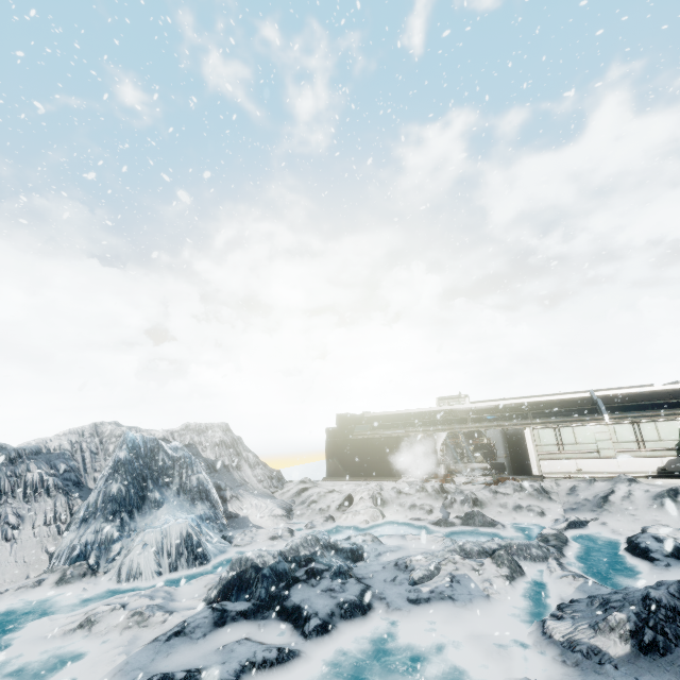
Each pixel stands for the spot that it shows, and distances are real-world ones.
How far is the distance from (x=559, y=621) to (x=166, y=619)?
929cm

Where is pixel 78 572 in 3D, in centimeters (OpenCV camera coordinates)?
(-930, 825, 1208)

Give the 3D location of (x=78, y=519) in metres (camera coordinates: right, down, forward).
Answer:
(-11.51, 7.87, 14.95)

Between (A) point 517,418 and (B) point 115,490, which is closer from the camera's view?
(B) point 115,490

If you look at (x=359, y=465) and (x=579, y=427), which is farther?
(x=359, y=465)

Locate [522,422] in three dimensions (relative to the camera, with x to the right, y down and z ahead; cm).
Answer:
(1122, 507, 2094)

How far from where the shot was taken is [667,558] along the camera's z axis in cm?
1005

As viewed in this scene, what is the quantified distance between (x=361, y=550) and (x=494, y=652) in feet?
19.7

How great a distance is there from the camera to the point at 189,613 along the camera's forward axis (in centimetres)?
892

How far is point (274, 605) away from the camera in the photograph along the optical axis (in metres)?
8.78

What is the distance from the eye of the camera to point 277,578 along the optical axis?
954cm

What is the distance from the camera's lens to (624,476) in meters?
16.2

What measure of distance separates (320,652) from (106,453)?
60.1ft

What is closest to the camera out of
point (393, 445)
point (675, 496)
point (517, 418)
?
point (675, 496)

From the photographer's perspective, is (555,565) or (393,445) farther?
(393,445)

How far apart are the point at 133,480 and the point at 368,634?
14.0 metres

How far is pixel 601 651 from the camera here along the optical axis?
620 centimetres

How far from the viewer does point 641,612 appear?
635cm

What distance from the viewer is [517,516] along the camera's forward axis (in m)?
15.4

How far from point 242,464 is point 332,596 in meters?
15.9

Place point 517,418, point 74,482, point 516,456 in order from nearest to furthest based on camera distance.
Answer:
point 74,482 → point 516,456 → point 517,418

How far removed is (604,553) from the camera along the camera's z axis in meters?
11.7

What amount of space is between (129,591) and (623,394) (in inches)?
1038
